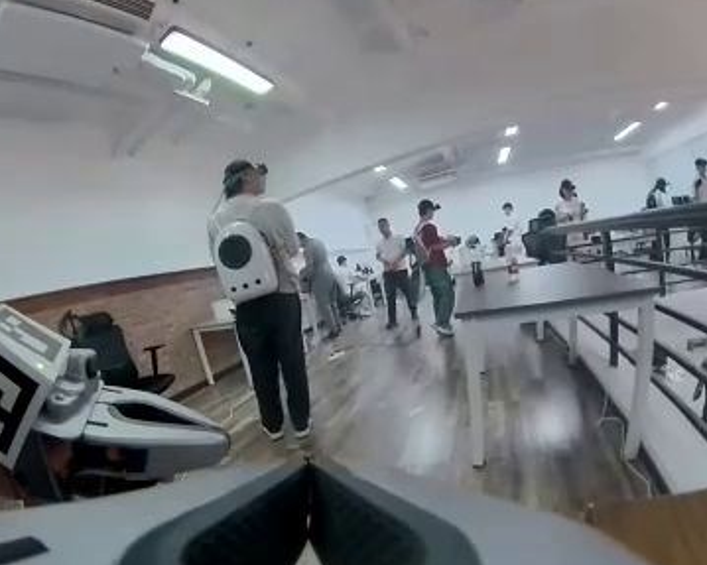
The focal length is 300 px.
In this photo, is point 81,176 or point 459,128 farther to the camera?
point 459,128

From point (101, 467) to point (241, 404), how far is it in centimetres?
277.3

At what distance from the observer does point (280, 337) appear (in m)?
1.765

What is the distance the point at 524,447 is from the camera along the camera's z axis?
127.9 centimetres

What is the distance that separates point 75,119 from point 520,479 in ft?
14.397

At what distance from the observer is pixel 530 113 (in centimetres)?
284.5

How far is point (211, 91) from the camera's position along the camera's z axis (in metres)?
2.680

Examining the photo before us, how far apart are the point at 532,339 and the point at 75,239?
4459 millimetres

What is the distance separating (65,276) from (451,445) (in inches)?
128.55

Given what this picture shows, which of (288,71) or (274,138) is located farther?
(274,138)

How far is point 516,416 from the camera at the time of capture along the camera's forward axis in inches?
61.69

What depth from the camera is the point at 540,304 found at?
1.055m

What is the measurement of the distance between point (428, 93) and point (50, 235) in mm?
4122

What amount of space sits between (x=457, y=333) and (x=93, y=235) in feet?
13.533

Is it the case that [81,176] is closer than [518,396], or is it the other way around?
[518,396]

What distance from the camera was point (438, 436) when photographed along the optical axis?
1.562 metres

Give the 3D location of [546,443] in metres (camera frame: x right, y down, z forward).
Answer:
(0.999, 0.777, 1.260)

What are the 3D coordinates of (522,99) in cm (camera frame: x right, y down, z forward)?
(186.7, -199.3, 284.3)

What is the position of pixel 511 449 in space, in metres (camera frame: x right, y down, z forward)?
(0.817, 0.812, 1.291)

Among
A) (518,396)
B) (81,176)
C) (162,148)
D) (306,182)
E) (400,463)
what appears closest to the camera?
(400,463)

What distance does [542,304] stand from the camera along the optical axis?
1.053 meters

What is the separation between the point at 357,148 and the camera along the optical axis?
3.558 meters

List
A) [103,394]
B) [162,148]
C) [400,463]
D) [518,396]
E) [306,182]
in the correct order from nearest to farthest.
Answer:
1. [103,394]
2. [400,463]
3. [518,396]
4. [162,148]
5. [306,182]
